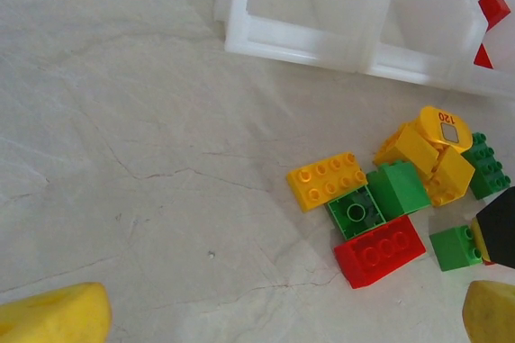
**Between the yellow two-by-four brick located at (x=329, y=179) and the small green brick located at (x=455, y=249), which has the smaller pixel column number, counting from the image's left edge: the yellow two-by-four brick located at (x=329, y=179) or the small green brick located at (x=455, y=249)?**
the yellow two-by-four brick

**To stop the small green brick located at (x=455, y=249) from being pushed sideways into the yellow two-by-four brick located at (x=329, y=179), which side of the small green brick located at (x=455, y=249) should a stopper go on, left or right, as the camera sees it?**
left

